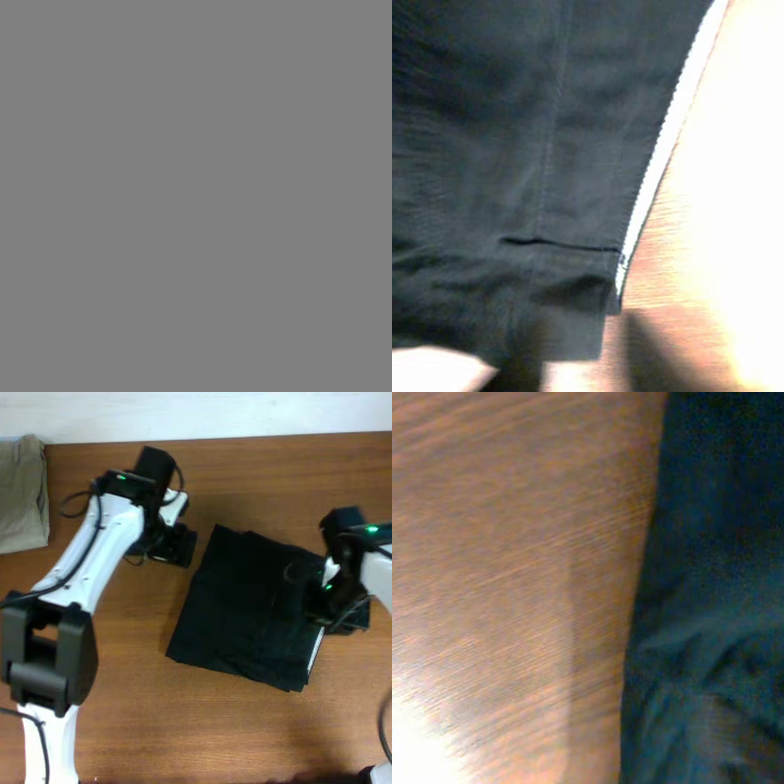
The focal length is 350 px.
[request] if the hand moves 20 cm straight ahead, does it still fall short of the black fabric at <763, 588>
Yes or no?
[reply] no
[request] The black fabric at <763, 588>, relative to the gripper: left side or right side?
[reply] right
